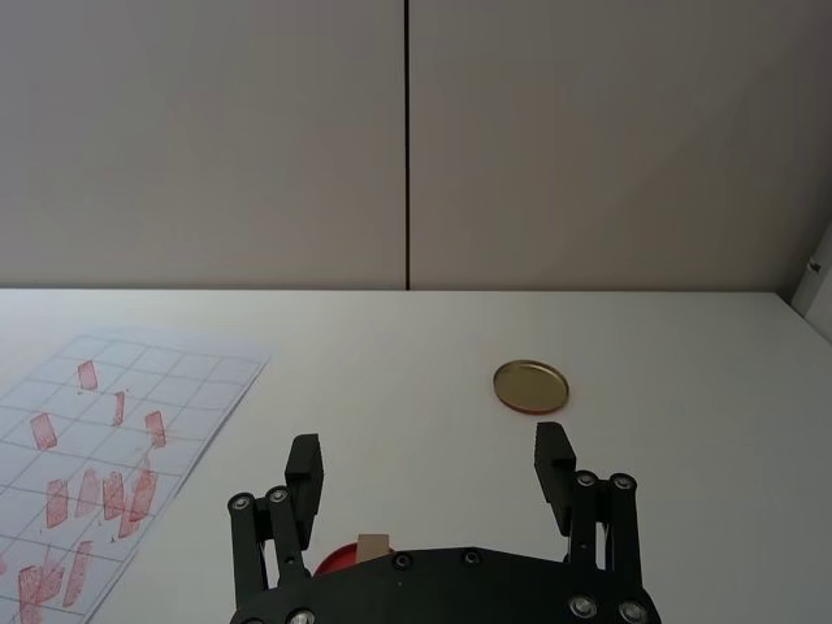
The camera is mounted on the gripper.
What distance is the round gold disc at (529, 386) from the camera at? 45.5 centimeters
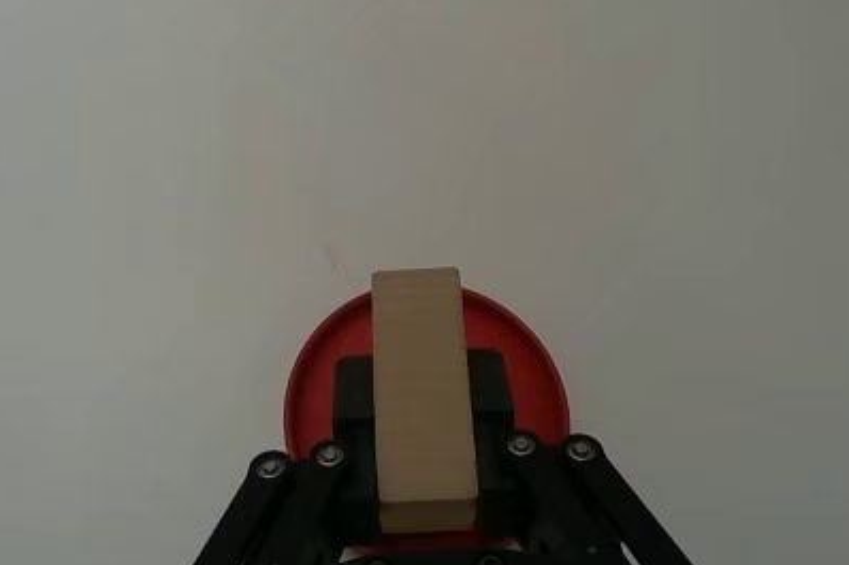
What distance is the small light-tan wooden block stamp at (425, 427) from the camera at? 15.7 centimeters
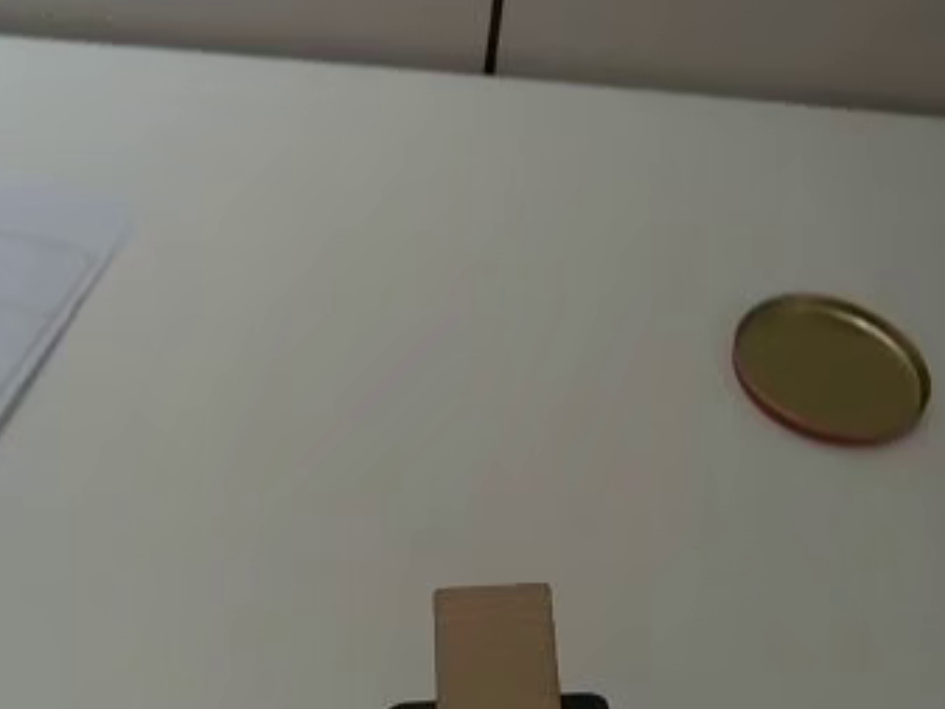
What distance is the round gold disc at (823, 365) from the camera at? 37.2 centimeters
